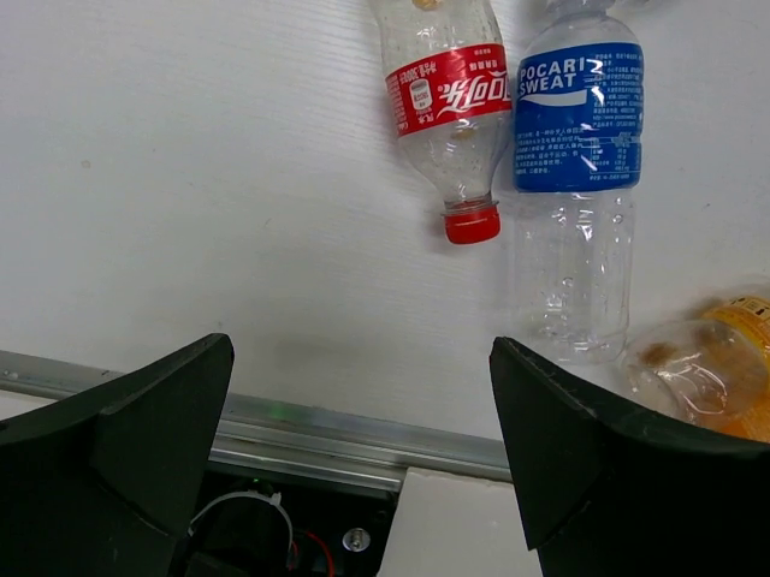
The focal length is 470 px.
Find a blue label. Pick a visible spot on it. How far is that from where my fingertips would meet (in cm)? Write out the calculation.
Where the fingertips would meet: pixel (358, 346), depth ≈ 14.9 cm
Blue label: pixel (581, 93), depth ≈ 21.8 cm
Forward = object depth - fingertip depth = 21.8 - 14.9 = 6.9 cm
Right of the fingertips ≈ 10.1 cm
Down from the fingertips ≈ -11.0 cm
Straight-line distance = sqrt(forward^2 + right^2 + down^2) = sqrt(6.9^2 + 10.1^2 + (-11.0)^2) = 16.5 cm
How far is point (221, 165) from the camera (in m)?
0.276
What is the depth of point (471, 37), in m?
0.212
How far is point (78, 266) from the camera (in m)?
0.287
